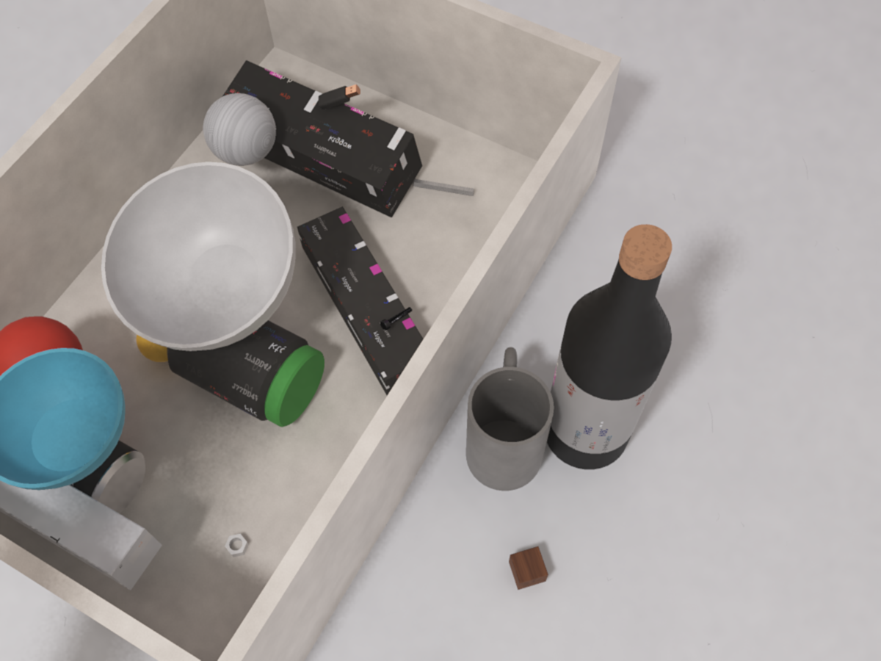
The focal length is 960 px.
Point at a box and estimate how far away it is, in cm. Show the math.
Pixel: (360, 294)
Edge pixels: (339, 312), (389, 283)
Size in pixels = √((389 - 339)² + (312 - 283)²) = 58 px
Physical size ≈ 5.3 cm
Depth = focal length × physical size / size in pixels = 960 × 5.3 / 58 = 87.7 cm
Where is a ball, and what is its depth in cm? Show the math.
Pixel: (239, 129)
Edge pixels: (203, 129), (275, 129)
Size in pixels = 275 - 203 = 72 px
Physical size ≈ 6.5 cm
Depth = focal length × physical size / size in pixels = 960 × 6.5 / 72 = 86.7 cm
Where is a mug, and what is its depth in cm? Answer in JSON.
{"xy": [507, 418], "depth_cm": 85.0}
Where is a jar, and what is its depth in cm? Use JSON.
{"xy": [257, 373], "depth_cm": 79.5}
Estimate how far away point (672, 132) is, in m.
1.01
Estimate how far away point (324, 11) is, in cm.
97.0
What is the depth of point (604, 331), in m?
0.65
